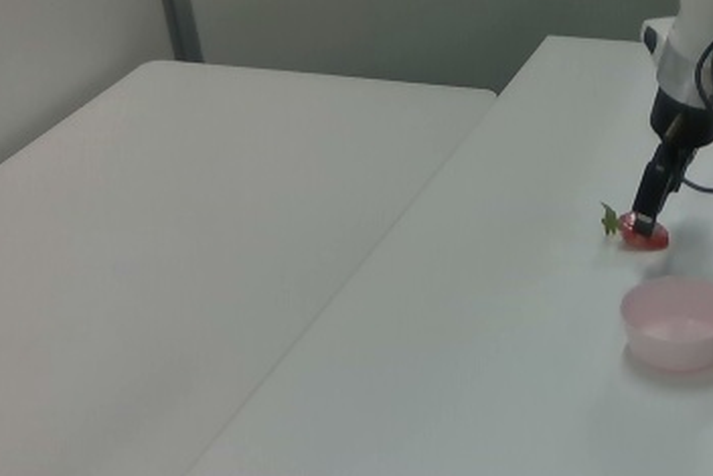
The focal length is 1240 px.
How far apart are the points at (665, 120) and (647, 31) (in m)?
0.096
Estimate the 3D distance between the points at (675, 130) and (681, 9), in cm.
12.8
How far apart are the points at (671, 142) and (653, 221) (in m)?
0.096
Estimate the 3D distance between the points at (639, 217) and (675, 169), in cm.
6.6
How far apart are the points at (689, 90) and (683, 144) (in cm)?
6.9
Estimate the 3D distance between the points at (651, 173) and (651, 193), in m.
0.023
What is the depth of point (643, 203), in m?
1.298
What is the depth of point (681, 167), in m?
1.301
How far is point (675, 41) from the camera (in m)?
1.200
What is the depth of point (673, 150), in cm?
127.6
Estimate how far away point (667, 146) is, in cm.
127.6
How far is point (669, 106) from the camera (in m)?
1.247
